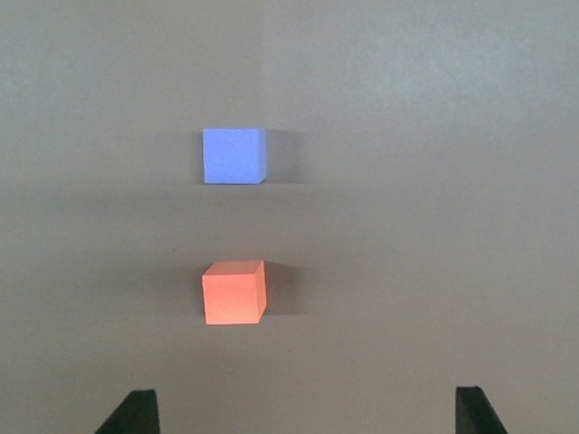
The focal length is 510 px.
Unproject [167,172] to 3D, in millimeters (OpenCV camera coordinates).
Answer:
(-147, -54, 634)

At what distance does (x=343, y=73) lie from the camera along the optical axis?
23.00 inches

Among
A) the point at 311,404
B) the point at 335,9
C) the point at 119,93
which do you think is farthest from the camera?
the point at 311,404

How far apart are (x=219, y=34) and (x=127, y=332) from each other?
1.302 ft

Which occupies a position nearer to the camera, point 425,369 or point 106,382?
point 425,369

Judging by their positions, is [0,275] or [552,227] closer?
[552,227]

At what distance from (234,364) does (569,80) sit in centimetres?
54.6

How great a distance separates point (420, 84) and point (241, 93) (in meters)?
0.210

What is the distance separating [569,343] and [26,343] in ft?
2.333

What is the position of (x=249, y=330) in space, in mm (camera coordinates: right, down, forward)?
(-50, 147, 664)

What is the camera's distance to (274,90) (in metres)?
0.598

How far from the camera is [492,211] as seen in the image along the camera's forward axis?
1.953 feet

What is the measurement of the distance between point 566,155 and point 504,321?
0.723 ft

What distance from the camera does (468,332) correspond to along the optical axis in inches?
24.78

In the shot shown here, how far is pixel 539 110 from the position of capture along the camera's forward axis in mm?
565

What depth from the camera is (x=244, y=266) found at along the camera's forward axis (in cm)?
62.2

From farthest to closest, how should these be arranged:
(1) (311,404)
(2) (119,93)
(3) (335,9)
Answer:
(1) (311,404) → (2) (119,93) → (3) (335,9)

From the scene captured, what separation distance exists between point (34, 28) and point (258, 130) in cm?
30.1

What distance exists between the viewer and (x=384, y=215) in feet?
2.008

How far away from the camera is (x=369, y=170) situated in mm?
603

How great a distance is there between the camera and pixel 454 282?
618 mm

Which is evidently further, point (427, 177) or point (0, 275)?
point (0, 275)

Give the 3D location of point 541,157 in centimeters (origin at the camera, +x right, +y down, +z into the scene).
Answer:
(30.2, -7.2, 57.5)
